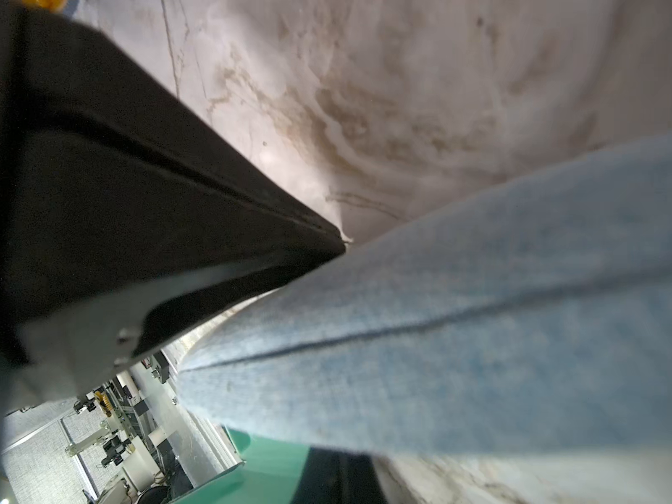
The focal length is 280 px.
is the spot at pixel (435, 126) behind the spot at pixel (162, 70) depth-wise
Reply YES or NO.
NO.
Work out how far the spot at pixel (197, 37) is from the camera's viewpoint.
12.4 cm.
What is the depth value of the spot at pixel (299, 66)?
9.6 cm.
Say the depth of the spot at pixel (381, 159).
8.9 cm.
Please estimate how far the spot at pixel (391, 83) lies from the spot at pixel (435, 126).
1.7 cm.
The spot at pixel (197, 37) from the spot at pixel (299, 66), distance?
6.2 cm.
Please report the distance between the lens and the spot at pixel (429, 173).
8.1 cm.
What depth would a depth sensor at the camera report for the spot at pixel (391, 83)?
7.9 cm.
